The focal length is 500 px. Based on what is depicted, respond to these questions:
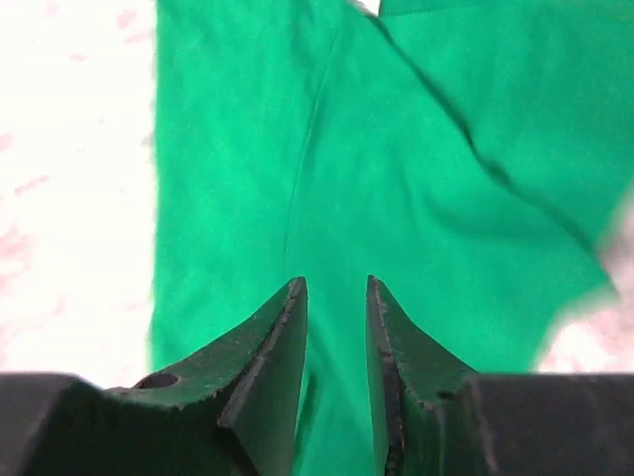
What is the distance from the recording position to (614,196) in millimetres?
208

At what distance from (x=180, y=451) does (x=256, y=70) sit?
23.7 centimetres

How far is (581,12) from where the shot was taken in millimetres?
191

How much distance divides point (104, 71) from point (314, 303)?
19.1 cm

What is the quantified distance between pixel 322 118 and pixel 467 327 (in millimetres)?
132

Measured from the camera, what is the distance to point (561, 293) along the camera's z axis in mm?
230

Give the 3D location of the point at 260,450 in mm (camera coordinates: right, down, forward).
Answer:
(-10, 36, 87)

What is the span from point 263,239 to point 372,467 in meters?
0.165

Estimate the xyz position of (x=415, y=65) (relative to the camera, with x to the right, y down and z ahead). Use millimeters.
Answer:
(46, -80, 226)

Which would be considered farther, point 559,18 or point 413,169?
point 413,169

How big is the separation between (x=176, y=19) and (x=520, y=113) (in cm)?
18.8

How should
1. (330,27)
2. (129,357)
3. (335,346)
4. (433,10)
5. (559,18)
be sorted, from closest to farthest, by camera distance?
(559,18) < (433,10) < (330,27) < (335,346) < (129,357)

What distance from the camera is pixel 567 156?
0.210m

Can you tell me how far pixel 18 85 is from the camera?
346mm

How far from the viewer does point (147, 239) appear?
344mm

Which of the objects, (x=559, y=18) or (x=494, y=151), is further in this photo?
(x=494, y=151)

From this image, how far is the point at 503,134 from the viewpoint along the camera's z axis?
22.0cm

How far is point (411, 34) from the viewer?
0.222 metres

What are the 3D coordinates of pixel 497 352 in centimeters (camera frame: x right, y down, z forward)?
(9.4, 6.0, 25.3)

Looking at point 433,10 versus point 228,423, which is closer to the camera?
point 228,423

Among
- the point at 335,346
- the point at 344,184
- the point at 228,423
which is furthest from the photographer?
the point at 335,346

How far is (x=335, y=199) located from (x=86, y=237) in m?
0.204

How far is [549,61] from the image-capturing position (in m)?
0.201
